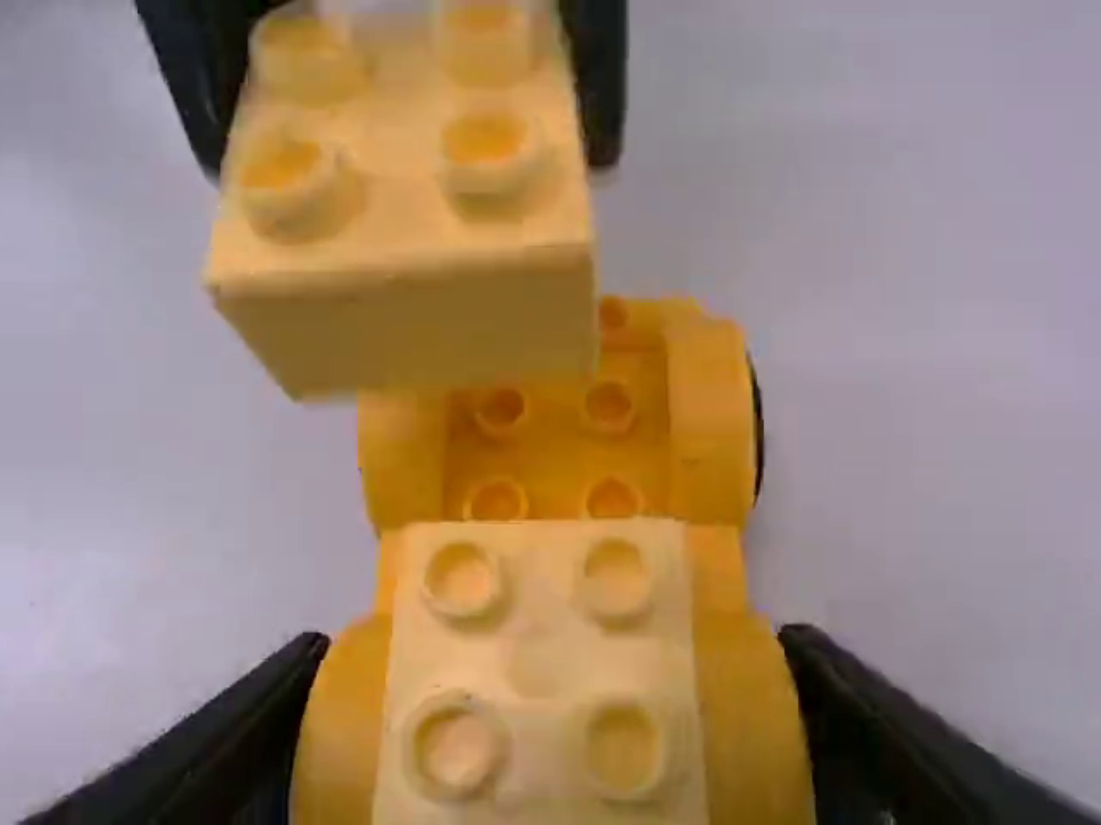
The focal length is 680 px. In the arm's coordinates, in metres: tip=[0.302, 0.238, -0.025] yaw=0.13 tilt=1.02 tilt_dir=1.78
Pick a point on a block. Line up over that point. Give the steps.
Block: pixel (403, 232)
Where the gripper would land: (557, 667)
Offset right in the picture ≈ -0.004 m
Offset up in the picture ≈ 0.021 m
Picture right, in the arm's axes = (cos(yaw), sin(yaw)) = (cos(0.13), sin(0.13)) = (0.992, 0.130)
Picture up, in the arm's axes = (-sin(yaw), cos(yaw)) = (-0.130, 0.992)
Move = offset right × picture right + offset up × picture up = -0.004 × (0.992, 0.130) + 0.021 × (-0.130, 0.992) = (-0.007, 0.020) m
New position = tip + move = (0.302, 0.238) + (-0.007, 0.020) = (0.295, 0.258) m
Length of the move = √((-0.007)² + 0.020²) = 0.021 m
Lined up before moving (within 0.02 m)? 0.021 ≥ 0.02, so no
